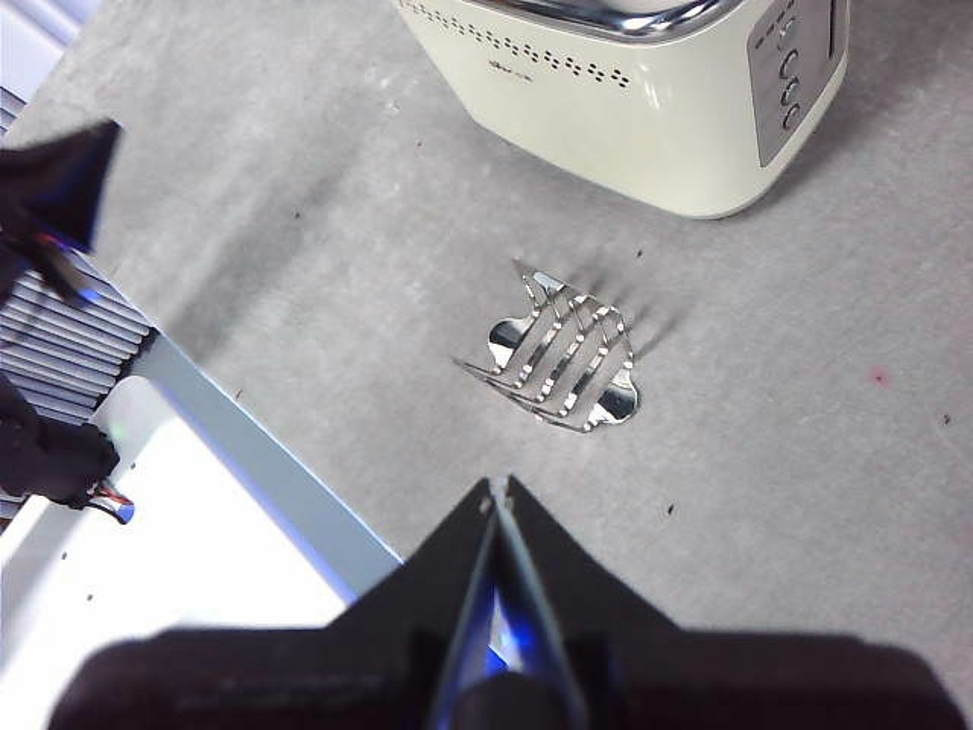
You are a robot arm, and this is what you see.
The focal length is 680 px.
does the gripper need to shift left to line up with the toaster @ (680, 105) No
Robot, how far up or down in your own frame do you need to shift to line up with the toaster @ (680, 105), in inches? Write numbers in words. Up: three inches
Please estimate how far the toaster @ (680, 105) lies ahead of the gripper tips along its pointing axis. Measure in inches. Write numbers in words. Nine inches
